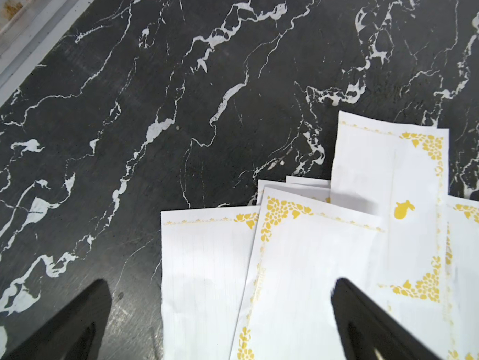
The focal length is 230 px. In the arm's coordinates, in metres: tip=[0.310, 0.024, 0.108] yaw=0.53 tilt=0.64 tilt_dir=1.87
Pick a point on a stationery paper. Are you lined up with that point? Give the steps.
Stationery paper: at (207, 236)
Going straight down, the gripper lands at: (203, 245)
Offset right in the picture ≈ 0.004 m
Offset up in the picture ≈ 0.007 m
Picture right, in the arm's axes = (cos(yaw), sin(yaw)) = (cos(0.53), sin(0.53)) = (0.863, 0.506)
Picture up, in the arm's axes = (-sin(yaw), cos(yaw)) = (-0.506, 0.863)
Move = offset right × picture right + offset up × picture up = 0.004 × (0.863, 0.506) + 0.007 × (-0.506, 0.863) = (0.000, 0.008) m
New position = tip + move = (0.310, 0.024) + (0.000, 0.008) = (0.310, 0.032) m
Length of the move = √(0.000² + 0.008²) = 0.008 m
Lined up (within 0.02 m)? 0.008 < 0.02, so yes
